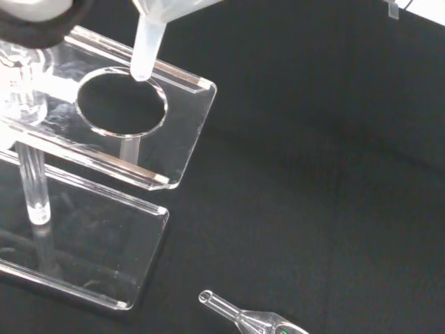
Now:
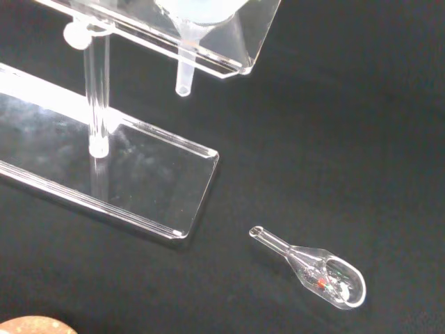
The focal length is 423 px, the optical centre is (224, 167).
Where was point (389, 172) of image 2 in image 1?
[341, 222]
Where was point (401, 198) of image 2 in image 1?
[352, 249]
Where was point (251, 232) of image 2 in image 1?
[200, 298]
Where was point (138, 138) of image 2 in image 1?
[83, 197]
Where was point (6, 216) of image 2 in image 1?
out of view
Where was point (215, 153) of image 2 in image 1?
[165, 210]
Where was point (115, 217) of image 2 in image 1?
[55, 289]
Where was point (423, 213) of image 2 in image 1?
[374, 264]
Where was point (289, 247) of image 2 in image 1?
[239, 312]
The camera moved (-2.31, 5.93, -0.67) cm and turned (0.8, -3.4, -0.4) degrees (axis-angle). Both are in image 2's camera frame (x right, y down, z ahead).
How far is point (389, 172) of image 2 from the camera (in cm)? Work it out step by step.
Match in image 1: (341, 222)
Lens distortion: small
With the camera's turn undone = (341, 222) rotated by (-0.8, 3.4, 0.4) degrees = (368, 230)
Parallax in y = 230 - 172 = 58 px
Pixels from centre = 230 - 167 = 63 px
Depth = (focal length * move down - pixels from centre * move ahead) / parallax = (423 * 5.93 - 63 * (-0.67)) / 58 = (2508.39 - (-42.21)) / 58 = 2550.6 / 58 = 44.0 cm
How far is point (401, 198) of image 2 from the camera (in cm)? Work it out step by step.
Match in image 1: (352, 249)
Lens distortion: small
With the camera's turn undone = (352, 249) rotated by (-0.8, 3.4, 0.4) degrees = (380, 258)
Parallax in y = 258 - 198 = 60 px
Pixels from centre = 258 - 167 = 91 px
Depth = (focal length * move down - pixels from centre * move ahead) / parallax = (423 * 5.93 - 91 * (-0.67)) / 60 = (2508.39 - (-60.97)) / 60 = 2569.36 / 60 = 42.8 cm
